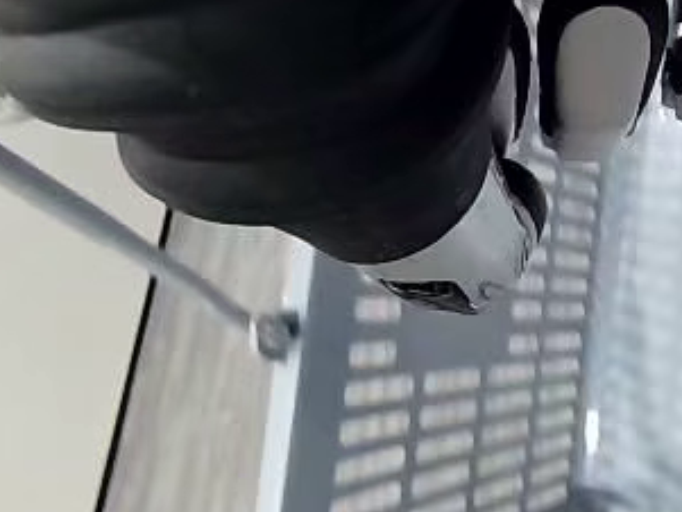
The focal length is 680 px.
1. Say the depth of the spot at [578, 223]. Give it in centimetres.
31.0 cm
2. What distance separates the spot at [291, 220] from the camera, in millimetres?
79 mm
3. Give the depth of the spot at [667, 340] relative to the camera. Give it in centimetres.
29.1 cm
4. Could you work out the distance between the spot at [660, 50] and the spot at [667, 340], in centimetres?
23.7 cm
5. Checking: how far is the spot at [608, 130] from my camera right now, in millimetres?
106 mm
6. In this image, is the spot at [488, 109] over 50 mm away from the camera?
yes
